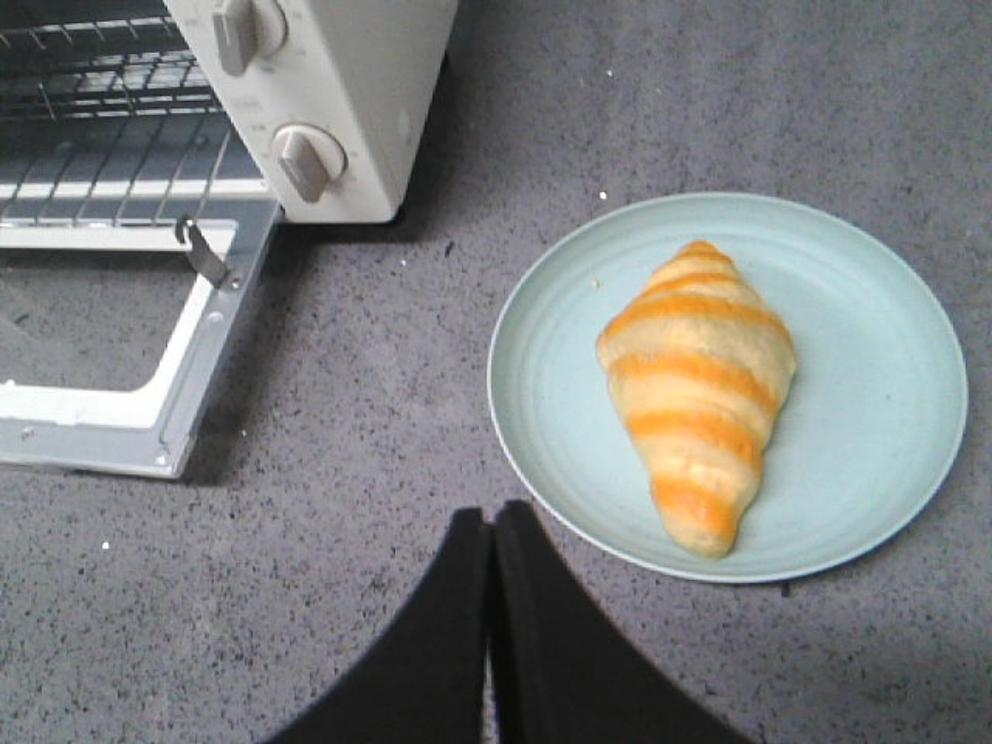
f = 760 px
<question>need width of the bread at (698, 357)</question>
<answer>Just about 7.7 cm.</answer>
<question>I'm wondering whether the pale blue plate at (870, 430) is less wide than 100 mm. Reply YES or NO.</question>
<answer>NO</answer>
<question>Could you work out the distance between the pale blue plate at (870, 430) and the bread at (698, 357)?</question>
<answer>Somewhere around 8.5 cm.</answer>
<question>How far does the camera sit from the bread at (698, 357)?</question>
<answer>31.2 cm or so.</answer>
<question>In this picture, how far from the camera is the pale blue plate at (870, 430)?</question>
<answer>Around 32.8 cm.</answer>
